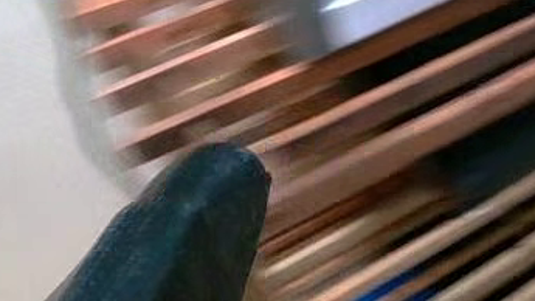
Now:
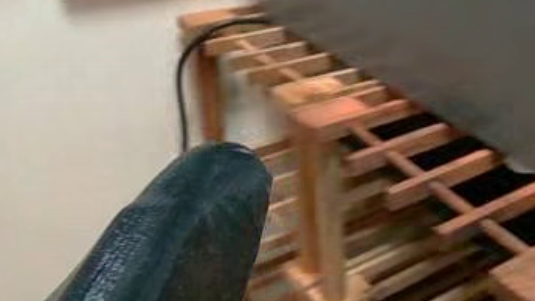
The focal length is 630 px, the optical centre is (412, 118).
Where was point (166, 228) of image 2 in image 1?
on the gripper
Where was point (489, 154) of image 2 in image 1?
[261, 30]
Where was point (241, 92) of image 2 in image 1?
out of view
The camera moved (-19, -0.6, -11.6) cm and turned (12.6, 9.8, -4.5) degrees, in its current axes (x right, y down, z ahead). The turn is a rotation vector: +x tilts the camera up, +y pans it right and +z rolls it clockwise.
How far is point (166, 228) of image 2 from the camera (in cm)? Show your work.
Same point in image 1: it moves with the camera, so can't triangulate
Depth by eye: about 6.9 cm
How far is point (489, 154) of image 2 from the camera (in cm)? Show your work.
Same point in image 1: (261, 30)
Lens distortion: small
Corrected for the turn = (261, 30) rotated by (-12.6, -9.8, 4.5) degrees = (145, 152)
Shift in x = 145 - 489 = -344 px
Pixels from centre = 145 - 412 = -267 px
Depth = (focal length * move right - pixels from centre * move ahead) / shift = (630 * (-19) - (-267) * (-11.6)) / (-344) = (-11970 - 3097.2) / (-344) = -15067.2 / (-344) = 43.8 cm
